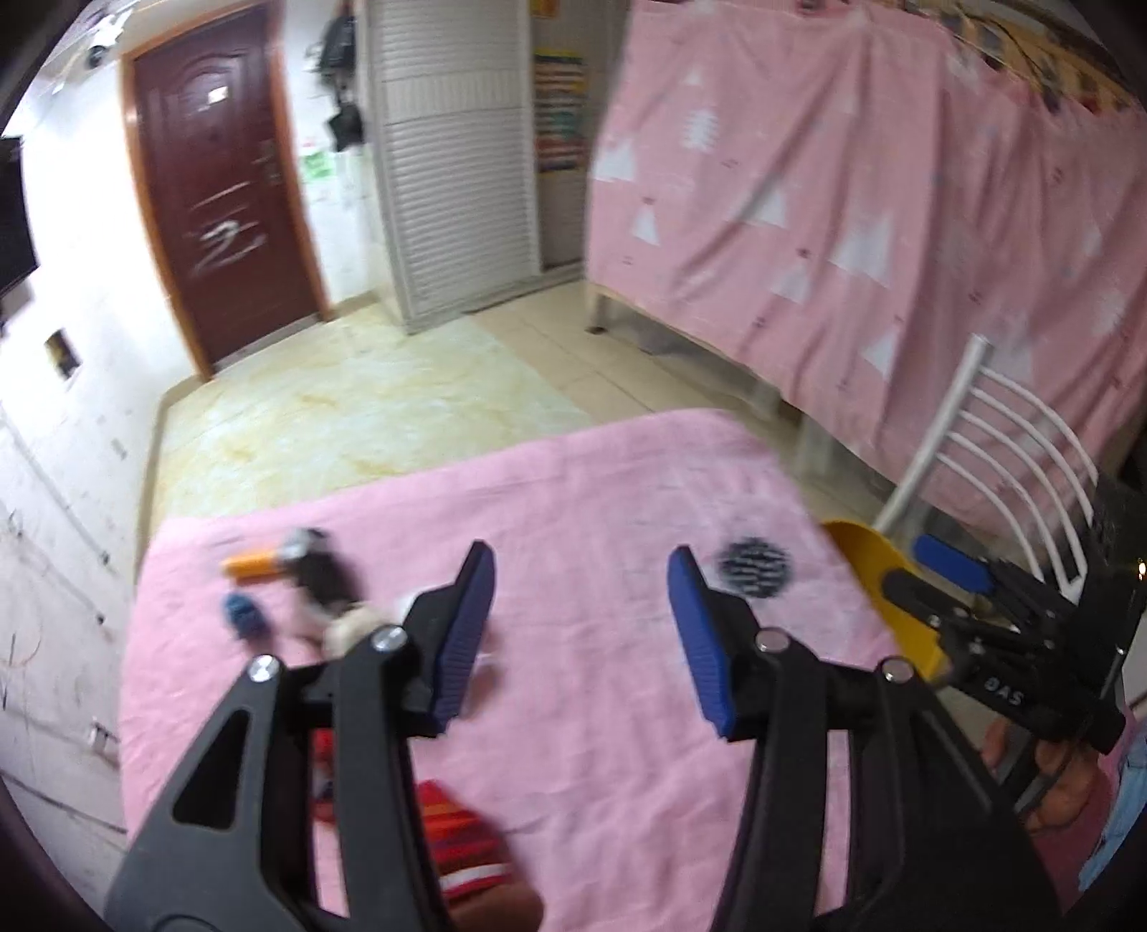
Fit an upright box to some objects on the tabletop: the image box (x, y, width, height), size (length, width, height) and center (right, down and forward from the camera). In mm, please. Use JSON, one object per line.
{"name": "blue ball", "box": [224, 592, 45, 48], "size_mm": [26, 25, 29], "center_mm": [-222, 106, 227]}

